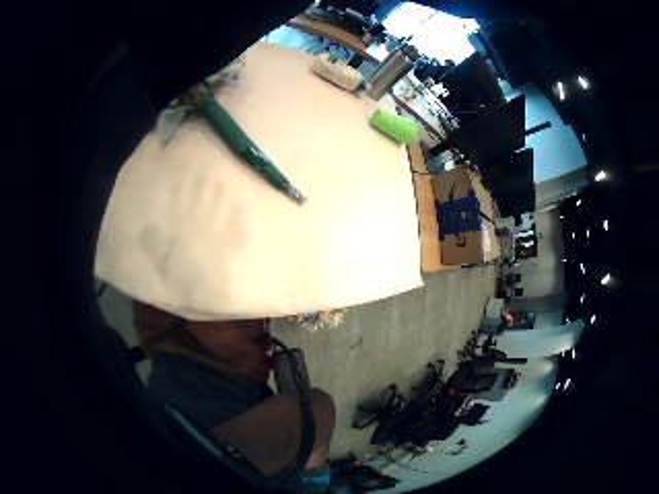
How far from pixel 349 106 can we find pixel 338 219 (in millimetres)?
306

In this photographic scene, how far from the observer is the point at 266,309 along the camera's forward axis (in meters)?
0.196

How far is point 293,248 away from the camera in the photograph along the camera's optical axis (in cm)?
23.1

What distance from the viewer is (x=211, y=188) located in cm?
17.8

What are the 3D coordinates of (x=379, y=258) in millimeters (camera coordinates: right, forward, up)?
(99, 321, -70)

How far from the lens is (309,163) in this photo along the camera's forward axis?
26.5 cm

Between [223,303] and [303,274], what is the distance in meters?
0.122

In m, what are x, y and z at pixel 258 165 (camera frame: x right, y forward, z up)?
(-0.106, 0.206, 0.085)

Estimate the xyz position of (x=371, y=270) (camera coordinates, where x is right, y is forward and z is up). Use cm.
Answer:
(7.8, 30.5, -9.1)

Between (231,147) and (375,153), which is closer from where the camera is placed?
(231,147)

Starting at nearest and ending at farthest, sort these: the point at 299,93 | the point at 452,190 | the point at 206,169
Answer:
1. the point at 206,169
2. the point at 299,93
3. the point at 452,190

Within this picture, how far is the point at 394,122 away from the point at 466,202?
423 mm

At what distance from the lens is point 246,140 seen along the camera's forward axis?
191 mm

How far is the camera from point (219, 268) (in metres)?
0.172

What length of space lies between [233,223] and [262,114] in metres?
0.200

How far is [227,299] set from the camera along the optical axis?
17.1cm

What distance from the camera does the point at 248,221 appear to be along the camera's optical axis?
20.1cm

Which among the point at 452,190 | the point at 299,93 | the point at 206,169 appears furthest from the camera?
the point at 452,190

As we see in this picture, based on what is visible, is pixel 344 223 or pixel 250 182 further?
pixel 344 223

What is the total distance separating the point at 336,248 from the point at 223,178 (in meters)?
0.206

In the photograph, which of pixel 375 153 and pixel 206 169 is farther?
pixel 375 153

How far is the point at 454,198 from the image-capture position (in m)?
0.544

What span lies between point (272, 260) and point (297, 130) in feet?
0.753
